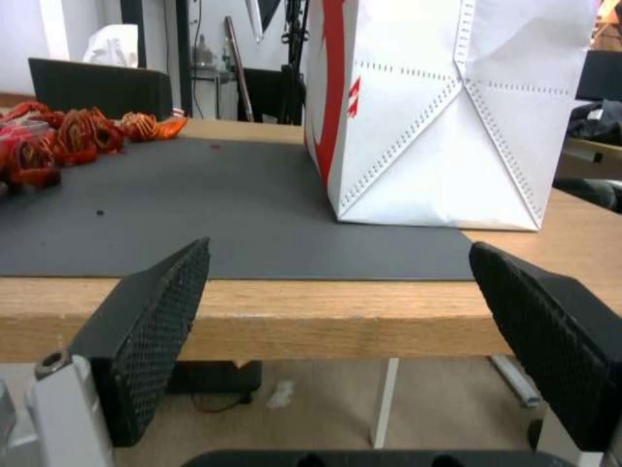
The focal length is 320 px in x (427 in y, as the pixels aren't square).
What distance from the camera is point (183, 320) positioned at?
0.096m

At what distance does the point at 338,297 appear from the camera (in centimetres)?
19.1

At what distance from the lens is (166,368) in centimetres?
8.6

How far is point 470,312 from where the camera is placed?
18.5 cm

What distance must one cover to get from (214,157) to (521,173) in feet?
1.210

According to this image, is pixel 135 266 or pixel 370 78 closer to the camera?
pixel 135 266

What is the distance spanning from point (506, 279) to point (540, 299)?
14 mm

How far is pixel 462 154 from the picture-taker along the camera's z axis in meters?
0.274

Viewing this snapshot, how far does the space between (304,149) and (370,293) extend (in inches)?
14.28

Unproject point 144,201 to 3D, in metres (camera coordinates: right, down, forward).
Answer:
(-0.156, -0.023, 0.291)

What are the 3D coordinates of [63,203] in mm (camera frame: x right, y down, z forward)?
(-217, -21, 272)

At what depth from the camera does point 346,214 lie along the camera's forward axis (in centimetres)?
27.5

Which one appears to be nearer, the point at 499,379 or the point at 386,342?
the point at 386,342

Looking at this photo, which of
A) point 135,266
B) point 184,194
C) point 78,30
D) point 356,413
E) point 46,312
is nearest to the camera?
point 46,312

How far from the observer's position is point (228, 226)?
25.8 cm

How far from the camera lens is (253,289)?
0.191m

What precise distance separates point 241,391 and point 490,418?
3.058 ft

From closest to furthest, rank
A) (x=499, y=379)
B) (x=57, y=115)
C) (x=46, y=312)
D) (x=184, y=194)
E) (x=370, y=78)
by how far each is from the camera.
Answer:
(x=46, y=312) < (x=370, y=78) < (x=184, y=194) < (x=57, y=115) < (x=499, y=379)

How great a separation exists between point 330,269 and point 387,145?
0.102m

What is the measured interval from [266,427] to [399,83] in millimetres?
1007

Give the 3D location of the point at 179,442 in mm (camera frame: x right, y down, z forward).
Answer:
(-410, 485, 971)

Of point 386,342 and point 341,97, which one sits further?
point 341,97

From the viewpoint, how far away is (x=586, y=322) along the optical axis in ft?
0.249
